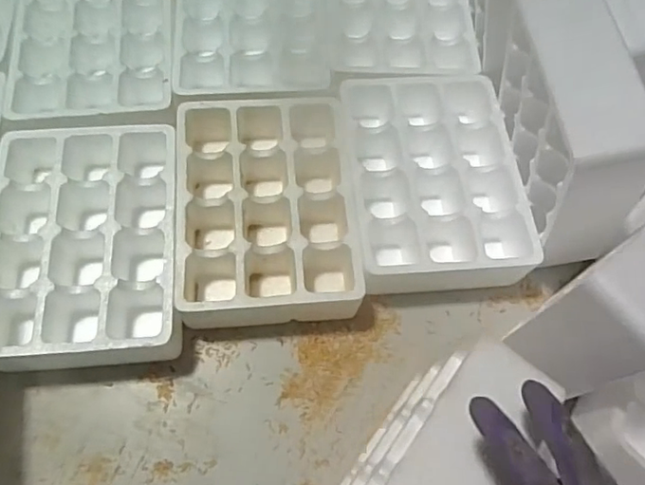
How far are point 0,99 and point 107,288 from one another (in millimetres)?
266

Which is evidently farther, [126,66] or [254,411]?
[126,66]

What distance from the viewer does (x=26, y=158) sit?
603mm

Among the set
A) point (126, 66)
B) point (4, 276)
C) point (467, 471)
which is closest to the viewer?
point (467, 471)

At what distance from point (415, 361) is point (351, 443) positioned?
0.108 meters

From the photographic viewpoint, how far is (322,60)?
0.671 meters

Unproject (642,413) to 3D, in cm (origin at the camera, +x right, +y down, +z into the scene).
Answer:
(26.1, 13.8, 47.9)

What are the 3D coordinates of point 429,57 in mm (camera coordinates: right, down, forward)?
(132, -230, 687)

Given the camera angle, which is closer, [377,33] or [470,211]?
[470,211]

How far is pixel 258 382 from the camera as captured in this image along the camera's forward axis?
578 millimetres

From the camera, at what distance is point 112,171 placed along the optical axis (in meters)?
0.565

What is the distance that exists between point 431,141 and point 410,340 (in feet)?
0.727

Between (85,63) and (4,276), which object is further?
(85,63)

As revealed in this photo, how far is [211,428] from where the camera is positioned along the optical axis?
1.832 feet

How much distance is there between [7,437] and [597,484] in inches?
19.88

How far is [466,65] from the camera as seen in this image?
2.240ft

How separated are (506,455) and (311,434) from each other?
11.10 inches

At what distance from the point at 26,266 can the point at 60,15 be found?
1.011 ft

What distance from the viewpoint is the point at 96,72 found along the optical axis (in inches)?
26.21

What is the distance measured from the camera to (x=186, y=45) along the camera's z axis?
65.5 cm

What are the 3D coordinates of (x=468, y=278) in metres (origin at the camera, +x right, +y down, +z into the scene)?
(0.158, 0.038, 0.621)

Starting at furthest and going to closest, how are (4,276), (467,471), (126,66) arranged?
(126,66)
(4,276)
(467,471)

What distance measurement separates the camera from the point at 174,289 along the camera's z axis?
53.3 cm
